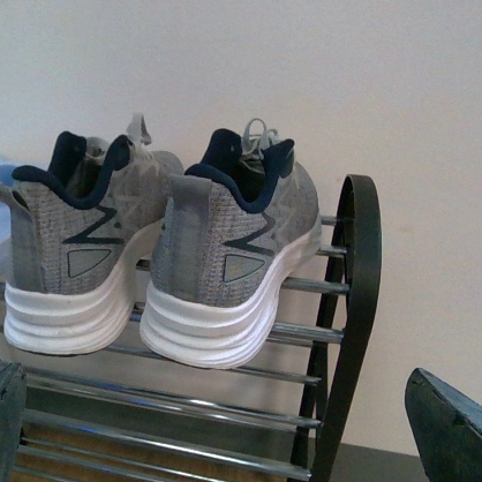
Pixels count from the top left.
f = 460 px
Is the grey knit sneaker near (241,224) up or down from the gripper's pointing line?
Down.
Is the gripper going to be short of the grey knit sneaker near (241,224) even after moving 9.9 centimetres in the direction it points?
Yep.
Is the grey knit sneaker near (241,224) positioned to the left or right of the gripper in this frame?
Right.
